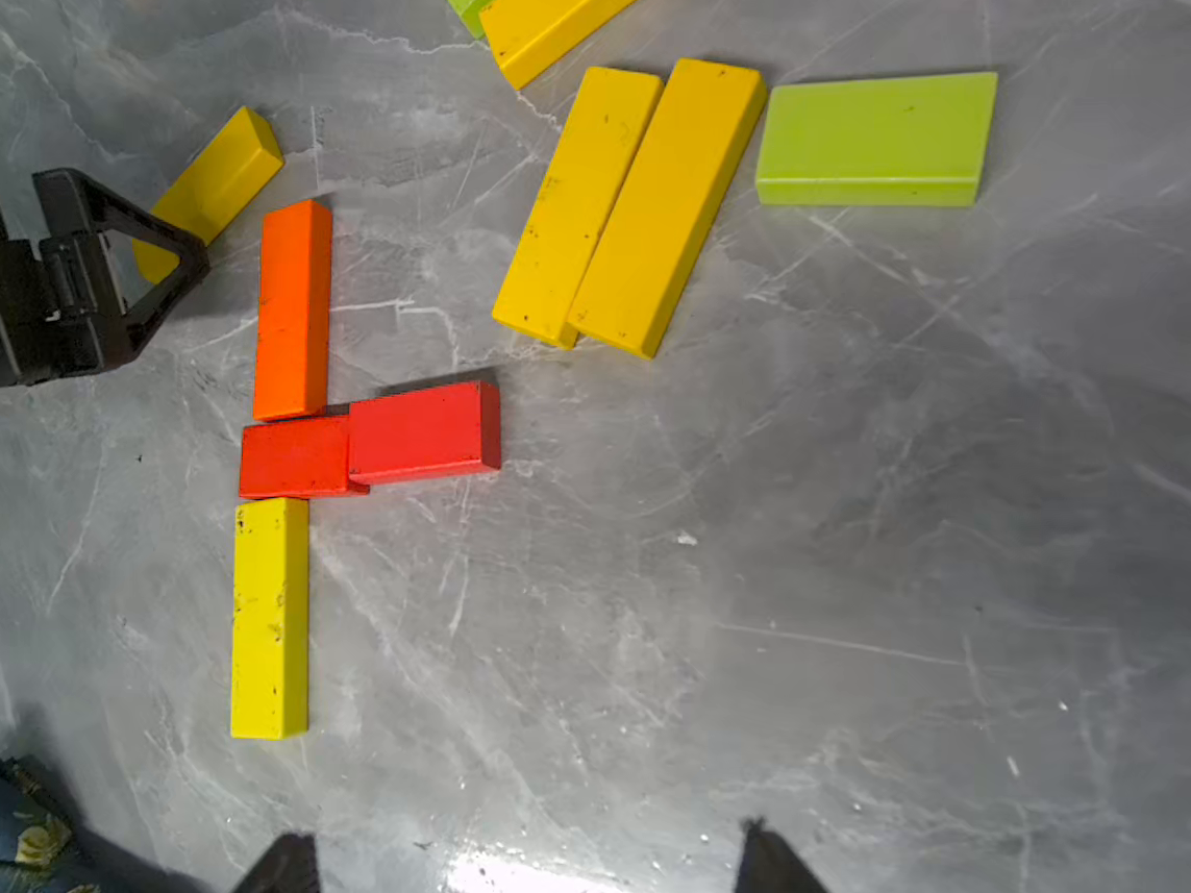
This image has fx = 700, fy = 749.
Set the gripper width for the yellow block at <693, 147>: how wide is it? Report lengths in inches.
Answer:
1.2 inches
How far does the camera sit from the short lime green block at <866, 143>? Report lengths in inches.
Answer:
8.0 inches
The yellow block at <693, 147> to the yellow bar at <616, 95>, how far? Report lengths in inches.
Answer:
1.4 inches
